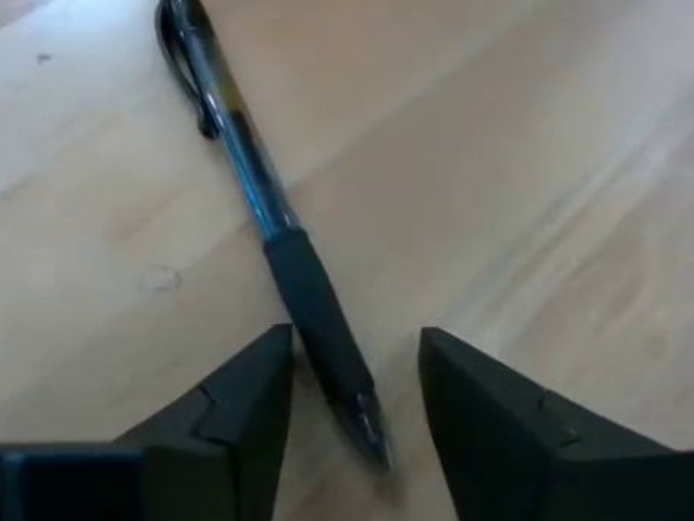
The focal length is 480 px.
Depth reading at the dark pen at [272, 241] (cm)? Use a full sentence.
The camera's distance to the dark pen at [272, 241] comes out to 10 centimetres.

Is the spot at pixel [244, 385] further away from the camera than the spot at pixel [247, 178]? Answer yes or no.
no

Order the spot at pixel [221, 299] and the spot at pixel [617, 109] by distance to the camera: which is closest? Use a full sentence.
In the depth comparison of the spot at pixel [221, 299] and the spot at pixel [617, 109], the closer one is the spot at pixel [221, 299].

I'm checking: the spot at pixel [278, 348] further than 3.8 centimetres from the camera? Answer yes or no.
yes

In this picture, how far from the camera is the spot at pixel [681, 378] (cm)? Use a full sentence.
The camera is separated from the spot at pixel [681, 378] by 11 centimetres.

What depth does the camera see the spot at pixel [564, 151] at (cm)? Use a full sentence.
The depth of the spot at pixel [564, 151] is 12 centimetres.

